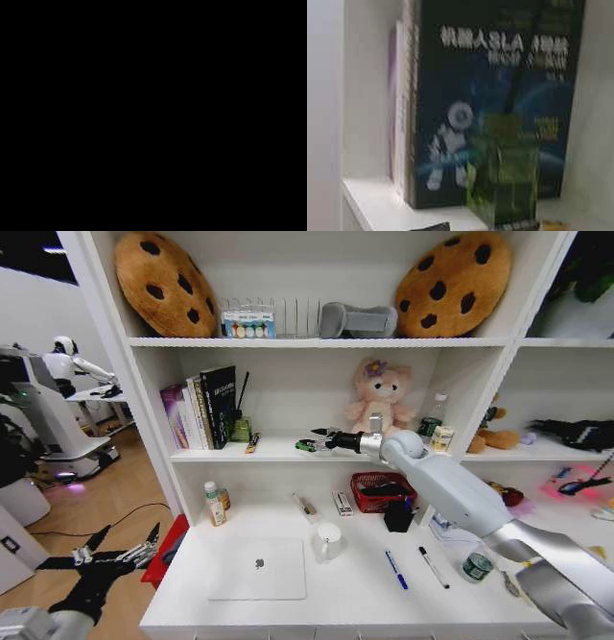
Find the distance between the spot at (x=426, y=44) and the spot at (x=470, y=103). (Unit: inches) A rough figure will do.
3 inches
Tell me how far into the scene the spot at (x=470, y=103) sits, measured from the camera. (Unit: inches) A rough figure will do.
22 inches
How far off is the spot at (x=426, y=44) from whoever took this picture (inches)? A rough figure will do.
21 inches
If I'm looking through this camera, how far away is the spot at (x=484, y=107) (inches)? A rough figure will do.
22 inches
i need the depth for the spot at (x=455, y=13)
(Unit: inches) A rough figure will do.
21 inches
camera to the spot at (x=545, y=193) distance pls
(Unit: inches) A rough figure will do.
23 inches
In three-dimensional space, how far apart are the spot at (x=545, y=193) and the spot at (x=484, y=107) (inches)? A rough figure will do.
6 inches
